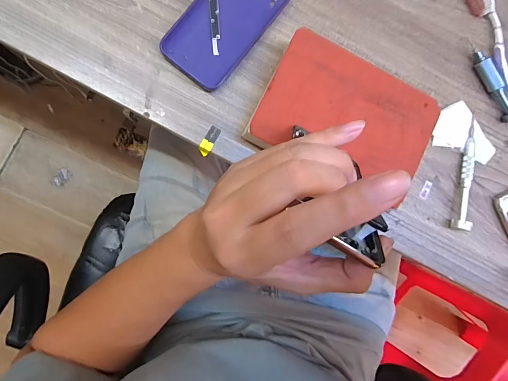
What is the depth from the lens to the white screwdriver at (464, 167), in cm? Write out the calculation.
Edge pixels: (471, 118), (462, 231)
Physical size across the line of sight ≈ 12.1 cm
Apparent size = √((471 - 462)² + (231 - 118)²) = 113 px
Focal length ≈ 330 px
Distance from the camera = focal length × physical size / apparent size = 330 × 12.1 / 113 = 35.3 cm
